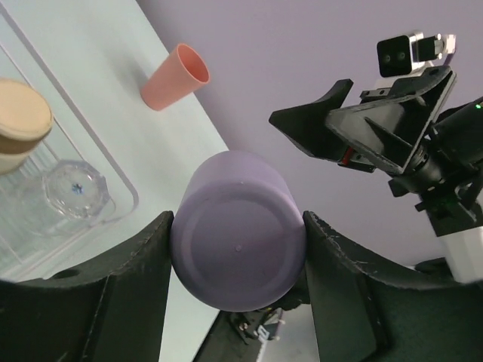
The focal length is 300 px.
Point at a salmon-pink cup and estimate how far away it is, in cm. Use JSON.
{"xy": [175, 77], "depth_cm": 54.9}
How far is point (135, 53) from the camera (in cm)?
64.4
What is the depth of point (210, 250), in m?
0.125
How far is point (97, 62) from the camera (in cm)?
54.0
